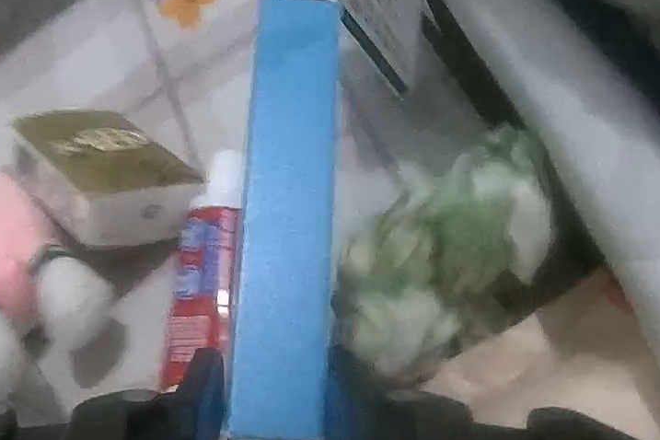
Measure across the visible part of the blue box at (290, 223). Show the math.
Real span: about 1.7 cm
Edge pixels: (242, 220), (331, 226)
Apparent span = sqrt((331 - 242)^2 + (226 - 220)^2) = 89 px
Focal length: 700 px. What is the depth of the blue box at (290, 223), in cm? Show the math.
Depth = focal length * real span / apparent span = 700 * 1.7 / 89 = 13.4 cm
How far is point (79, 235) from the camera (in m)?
0.225
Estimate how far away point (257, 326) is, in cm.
12.7
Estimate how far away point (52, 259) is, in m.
0.229
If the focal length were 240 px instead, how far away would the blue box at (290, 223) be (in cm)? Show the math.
Depth = focal length * real span / apparent span = 240 * 1.7 / 89 = 4.6 cm
